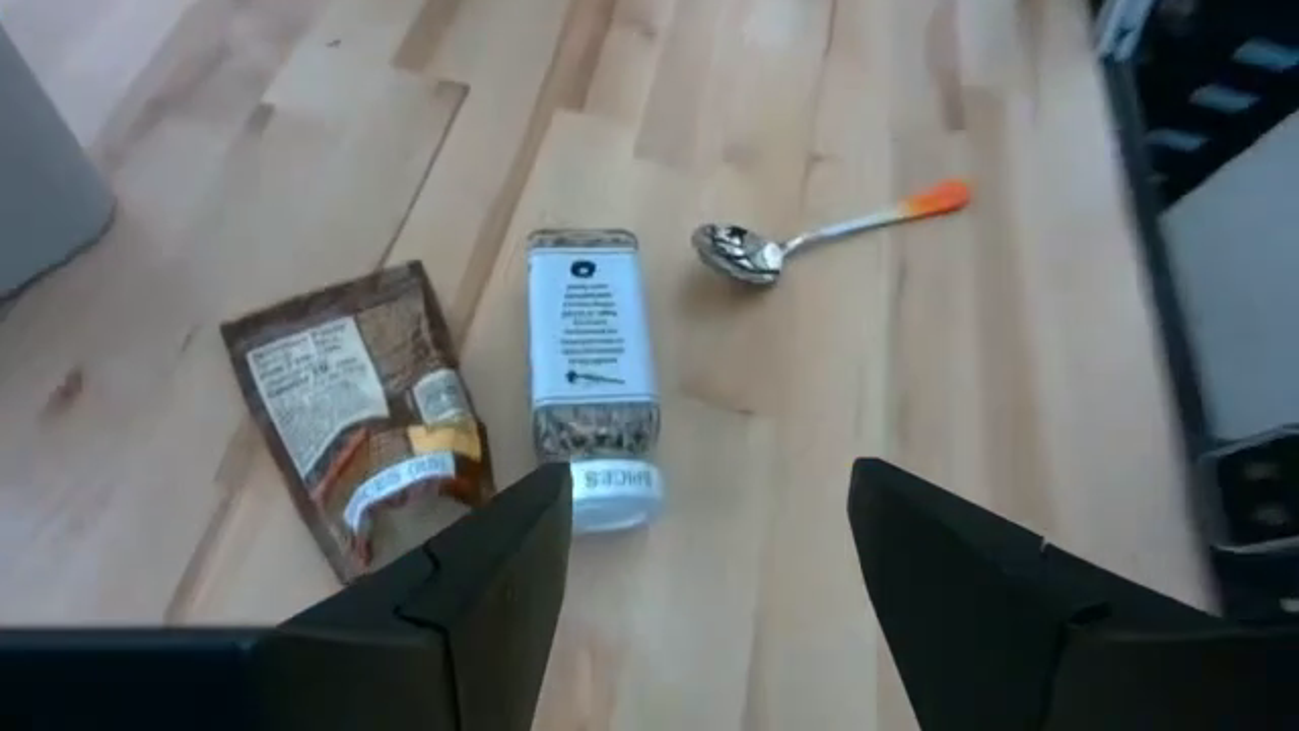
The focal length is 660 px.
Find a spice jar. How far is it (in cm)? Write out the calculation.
Position in the image: (589, 325)
Endpoints: (586, 230), (601, 530)
Apparent span = sqrt((601 - 586)**2 + (530 - 230)**2) = 300 px
Real span ~ 11.0 cm
Distance from the camera = focal length * real span / apparent span = 660 * 11.0 / 300 = 24.2 cm
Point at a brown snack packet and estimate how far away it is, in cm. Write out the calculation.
Position in the image: (339, 354)
Endpoints: (274, 457), (461, 382)
Apparent span = sqrt((461 - 274)**2 + (457 - 382)**2) = 201 px
Real span ~ 6.9 cm
Distance from the camera = focal length * real span / apparent span = 660 * 6.9 / 201 = 22.7 cm
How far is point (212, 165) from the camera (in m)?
0.29
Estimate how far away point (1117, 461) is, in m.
0.29
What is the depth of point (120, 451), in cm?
22.6
